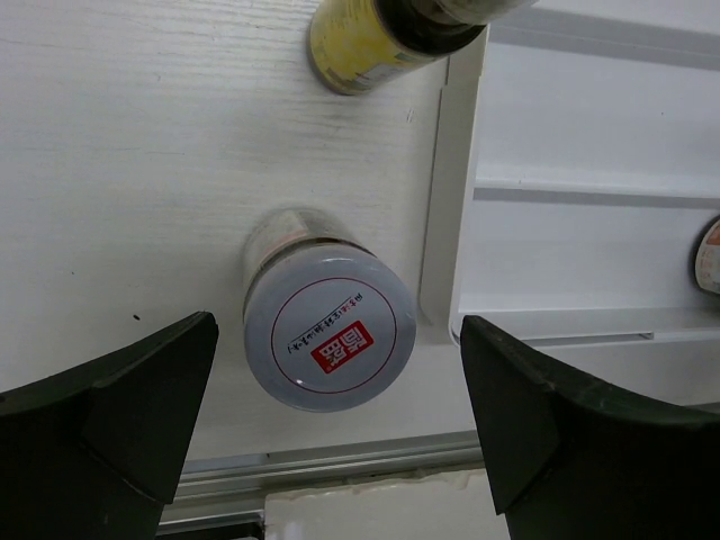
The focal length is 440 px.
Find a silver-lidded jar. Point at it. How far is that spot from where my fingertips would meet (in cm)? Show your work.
Where the fingertips would meet: pixel (335, 324), depth ≈ 14.9 cm
Silver-lidded jar: pixel (329, 314), depth ≈ 14.8 cm
Forward = object depth − fingertip depth = 14.8 − 14.9 = -0.1 cm
Right of the fingertips ≈ -0.2 cm
Down from the fingertips ≈ -0.3 cm
Straight-line distance = √(forward² + right² + down²) = √((-0.1)² + (-0.2)² + (-0.3)²) = 0.4 cm
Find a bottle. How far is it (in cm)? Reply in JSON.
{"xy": [363, 42], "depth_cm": 14.0}
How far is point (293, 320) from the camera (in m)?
0.146
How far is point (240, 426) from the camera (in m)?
0.263
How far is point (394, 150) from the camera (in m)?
0.234
